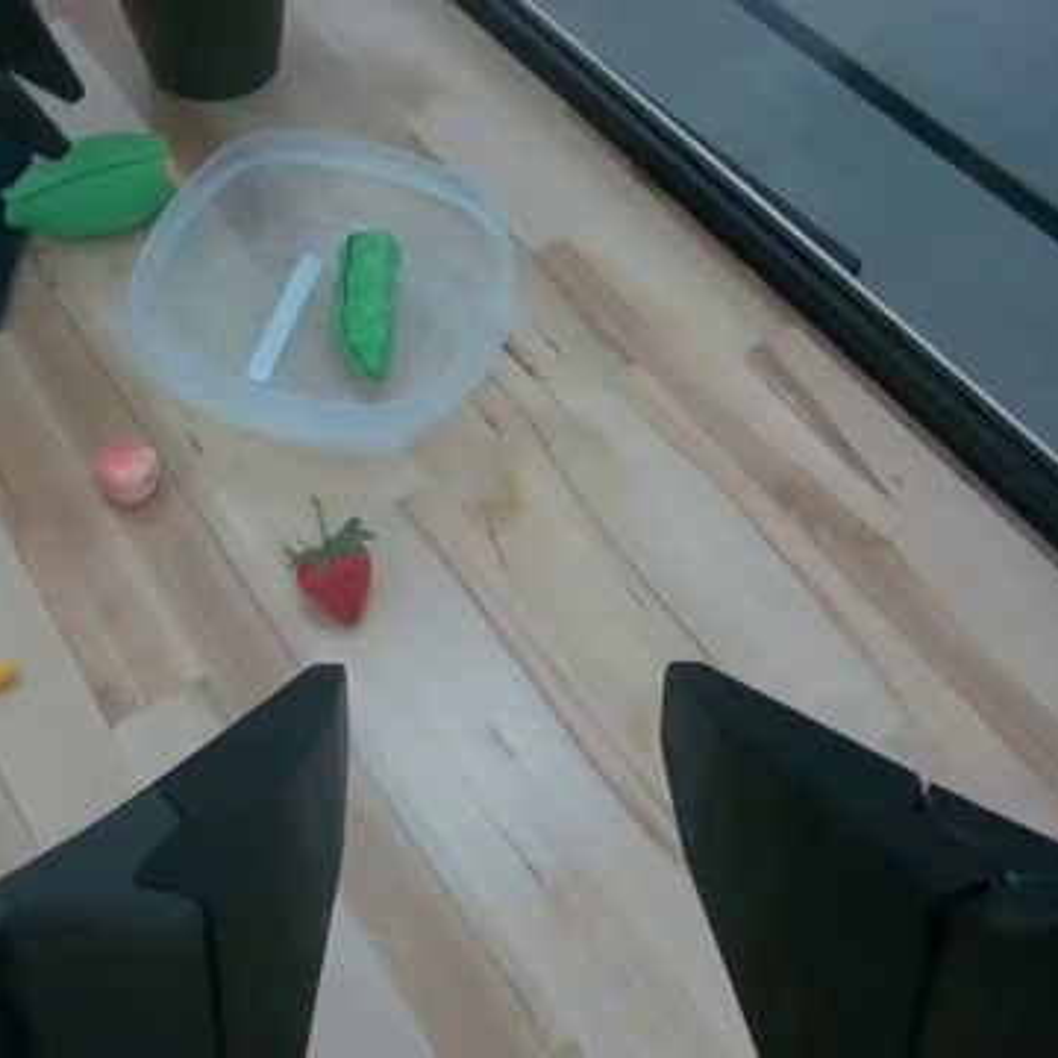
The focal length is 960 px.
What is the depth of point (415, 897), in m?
0.361
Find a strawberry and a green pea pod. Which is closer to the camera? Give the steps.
Strawberry: pixel (333, 568), depth ≈ 39.9 cm
Green pea pod: pixel (371, 251), depth ≈ 47.6 cm
Compare the depths: 39.9 < 47.6
Answer: strawberry
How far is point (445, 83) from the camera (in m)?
0.594
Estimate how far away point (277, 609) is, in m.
0.417
